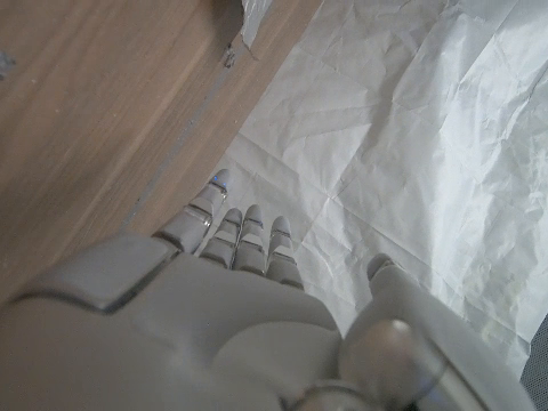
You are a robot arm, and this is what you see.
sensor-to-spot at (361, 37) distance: 59.5cm.
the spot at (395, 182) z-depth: 56.0cm.
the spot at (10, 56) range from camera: 10.1cm.
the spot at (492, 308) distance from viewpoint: 59.4cm.
